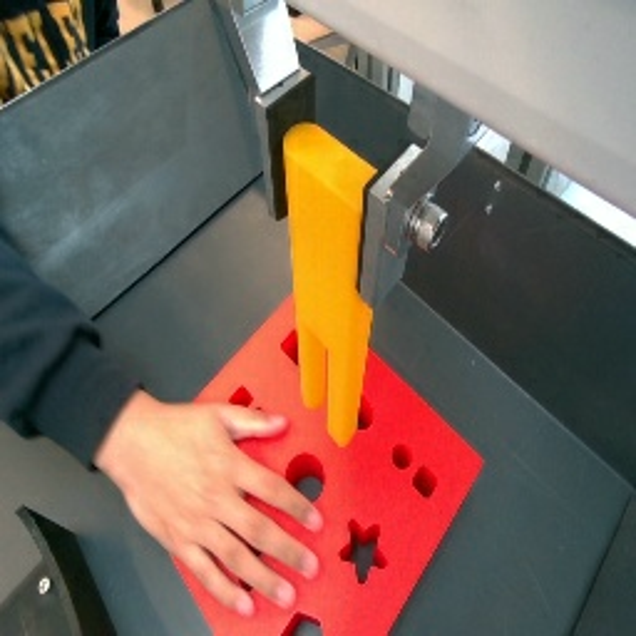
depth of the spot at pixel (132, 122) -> 52.0 cm
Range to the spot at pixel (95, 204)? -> 49.9 cm
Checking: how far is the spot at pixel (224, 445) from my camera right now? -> 32.8 cm
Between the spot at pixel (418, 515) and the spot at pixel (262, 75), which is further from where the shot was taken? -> The spot at pixel (418, 515)
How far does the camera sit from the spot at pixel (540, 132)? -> 6.3 cm
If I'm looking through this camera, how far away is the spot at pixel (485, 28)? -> 6.3 cm
